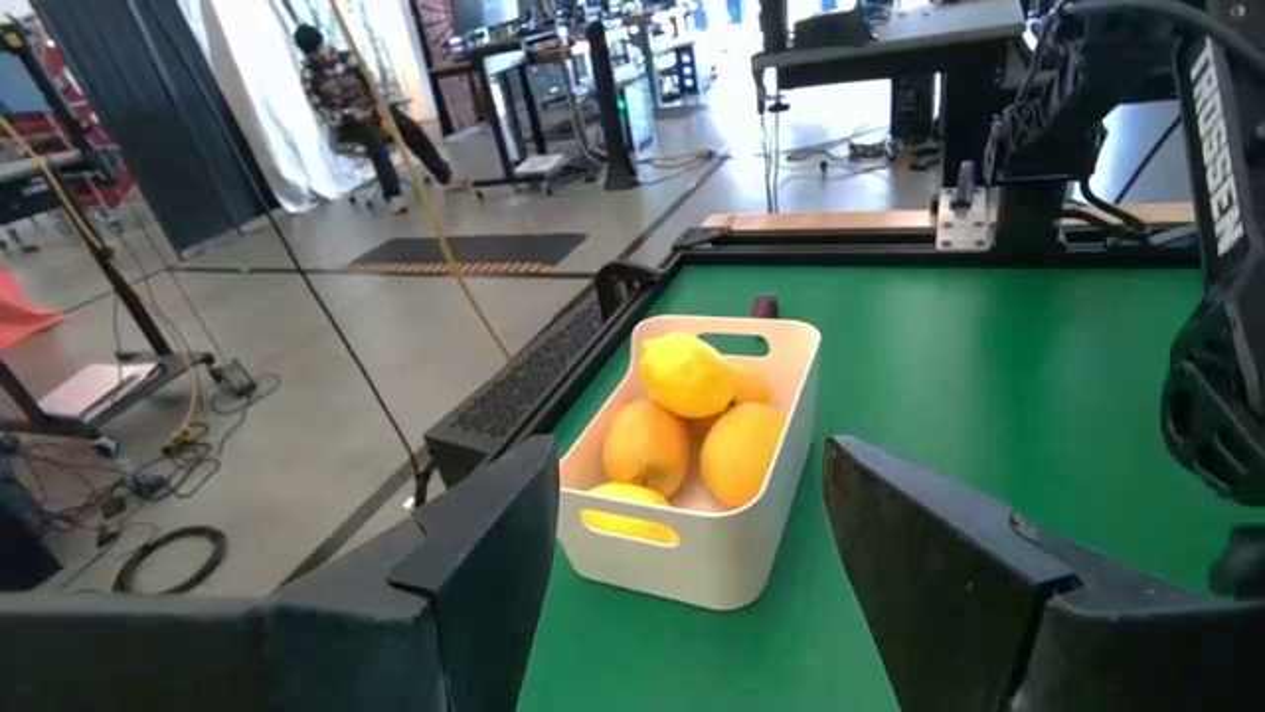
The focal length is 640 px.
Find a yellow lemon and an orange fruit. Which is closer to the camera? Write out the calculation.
Yellow lemon: pixel (607, 523), depth ≈ 34.7 cm
Orange fruit: pixel (647, 436), depth ≈ 40.8 cm
Depths: 34.7 < 40.8
Closer to the camera: yellow lemon
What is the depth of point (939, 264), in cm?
65.3
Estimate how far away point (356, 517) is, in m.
1.821
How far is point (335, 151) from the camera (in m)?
4.888
